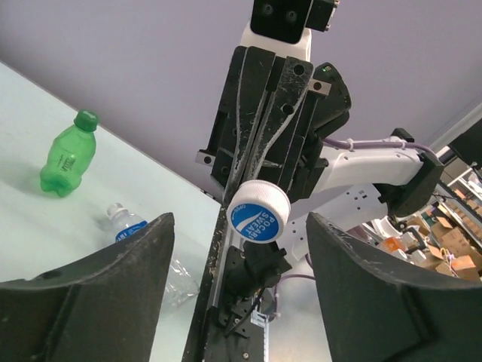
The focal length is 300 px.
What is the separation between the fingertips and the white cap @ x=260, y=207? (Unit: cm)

Estimated at 1.2 cm.

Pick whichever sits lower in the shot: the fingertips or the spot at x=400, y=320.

The spot at x=400, y=320 is lower in the shot.

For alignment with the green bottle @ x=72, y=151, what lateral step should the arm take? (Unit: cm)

About 25.8 cm left, I think.

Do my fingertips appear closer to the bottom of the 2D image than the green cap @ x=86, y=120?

Yes.

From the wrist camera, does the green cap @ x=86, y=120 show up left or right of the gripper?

From what I can see, left.

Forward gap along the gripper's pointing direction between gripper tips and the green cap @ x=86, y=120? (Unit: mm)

267 mm ahead.

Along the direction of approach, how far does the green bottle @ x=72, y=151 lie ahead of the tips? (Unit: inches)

It's 9.5 in.

